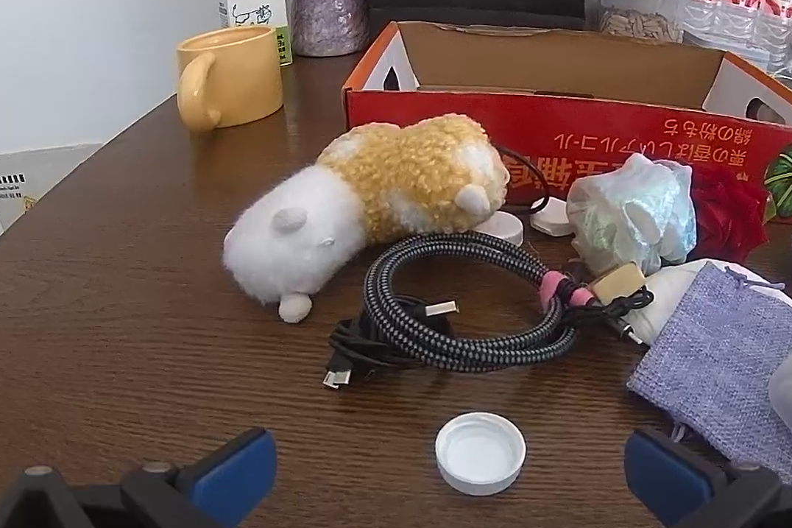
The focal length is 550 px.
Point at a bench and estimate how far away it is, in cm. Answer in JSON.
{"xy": [85, 365], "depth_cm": 21.4}
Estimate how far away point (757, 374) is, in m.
0.20
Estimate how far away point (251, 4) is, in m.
0.54
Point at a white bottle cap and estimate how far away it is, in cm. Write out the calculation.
Location: (480, 453)
Endpoints: (435, 454), (525, 454)
Size in the image = 525 - 435 = 90 px
Physical size ≈ 3.0 cm
Distance from the camera = focal length × physical size / size in the image = 550 × 3.0 / 90 = 18.3 cm
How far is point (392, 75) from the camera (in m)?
0.40
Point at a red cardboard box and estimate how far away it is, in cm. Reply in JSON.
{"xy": [601, 130], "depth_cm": 28.9}
